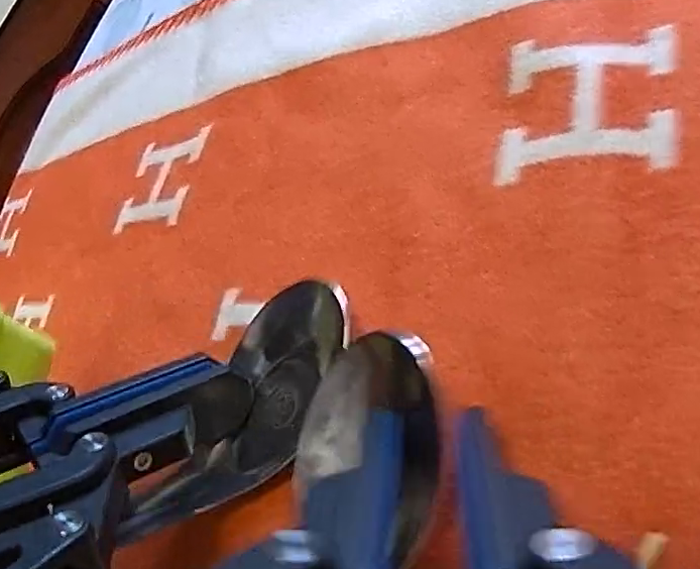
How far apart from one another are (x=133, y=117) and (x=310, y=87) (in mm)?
124

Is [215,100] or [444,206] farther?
[215,100]

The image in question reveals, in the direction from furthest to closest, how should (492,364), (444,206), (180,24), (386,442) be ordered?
(180,24) → (444,206) → (492,364) → (386,442)

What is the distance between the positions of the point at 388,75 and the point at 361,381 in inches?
4.24

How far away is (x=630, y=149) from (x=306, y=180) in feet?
0.328

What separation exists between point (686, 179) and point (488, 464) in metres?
0.076

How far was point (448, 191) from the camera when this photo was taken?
15.7 cm

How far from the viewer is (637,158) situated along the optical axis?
0.128 metres

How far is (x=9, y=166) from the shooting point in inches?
17.15

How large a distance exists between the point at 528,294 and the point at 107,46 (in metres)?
0.359

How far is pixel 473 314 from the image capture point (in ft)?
0.459

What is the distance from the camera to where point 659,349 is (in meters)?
0.112

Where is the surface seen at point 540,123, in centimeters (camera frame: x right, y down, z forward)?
(4.8, -4.1, 14.7)

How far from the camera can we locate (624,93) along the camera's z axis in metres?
0.136

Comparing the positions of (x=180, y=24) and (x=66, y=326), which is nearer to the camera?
(x=66, y=326)

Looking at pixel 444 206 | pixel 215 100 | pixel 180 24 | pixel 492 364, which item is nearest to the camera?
pixel 492 364

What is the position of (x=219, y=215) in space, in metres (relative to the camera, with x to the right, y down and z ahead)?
(-0.046, -0.024, 0.212)

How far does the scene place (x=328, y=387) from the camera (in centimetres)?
13.1

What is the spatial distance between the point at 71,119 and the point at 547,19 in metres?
0.300

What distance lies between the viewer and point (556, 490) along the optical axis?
11.4cm

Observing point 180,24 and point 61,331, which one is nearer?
point 61,331

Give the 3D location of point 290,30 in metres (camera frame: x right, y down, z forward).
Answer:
(-0.026, -0.101, 0.233)

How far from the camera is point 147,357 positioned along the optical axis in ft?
0.685
